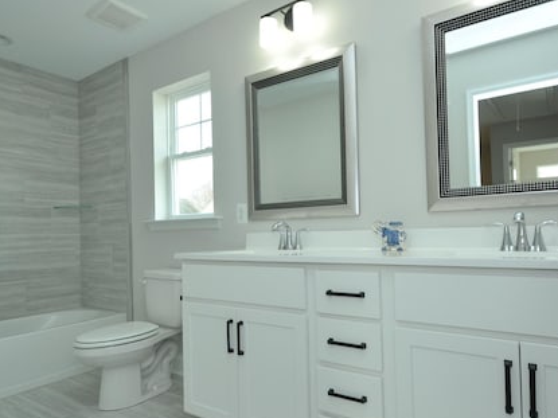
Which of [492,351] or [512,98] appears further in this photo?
[512,98]

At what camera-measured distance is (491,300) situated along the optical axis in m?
1.15

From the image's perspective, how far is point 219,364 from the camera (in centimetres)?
183

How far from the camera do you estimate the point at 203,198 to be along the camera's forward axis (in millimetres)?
2797

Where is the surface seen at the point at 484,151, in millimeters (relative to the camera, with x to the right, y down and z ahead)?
(859, -239, 1602)

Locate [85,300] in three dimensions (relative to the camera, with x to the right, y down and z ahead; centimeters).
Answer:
(-170, 81, 354)

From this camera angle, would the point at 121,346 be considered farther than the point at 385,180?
Yes

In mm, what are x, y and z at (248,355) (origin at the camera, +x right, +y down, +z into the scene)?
(-132, 647, 1726)

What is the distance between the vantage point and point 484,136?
1605 millimetres

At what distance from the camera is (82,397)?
100 inches

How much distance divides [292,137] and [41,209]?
7.87 ft

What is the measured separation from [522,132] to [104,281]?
320cm

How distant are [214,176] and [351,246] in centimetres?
109

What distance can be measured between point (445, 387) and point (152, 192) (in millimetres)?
2413

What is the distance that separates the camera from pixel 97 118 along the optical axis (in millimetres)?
3478

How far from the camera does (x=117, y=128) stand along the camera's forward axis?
3.28 m

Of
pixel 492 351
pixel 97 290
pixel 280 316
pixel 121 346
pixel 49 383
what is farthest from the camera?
pixel 97 290

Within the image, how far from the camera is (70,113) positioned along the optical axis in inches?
143

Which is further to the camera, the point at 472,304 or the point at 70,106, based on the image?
the point at 70,106

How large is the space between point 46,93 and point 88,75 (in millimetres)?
367

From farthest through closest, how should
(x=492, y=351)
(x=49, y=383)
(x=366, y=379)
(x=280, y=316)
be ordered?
(x=49, y=383), (x=280, y=316), (x=366, y=379), (x=492, y=351)

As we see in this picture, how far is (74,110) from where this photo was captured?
3664mm

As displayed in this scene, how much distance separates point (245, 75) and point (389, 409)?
1.96 m
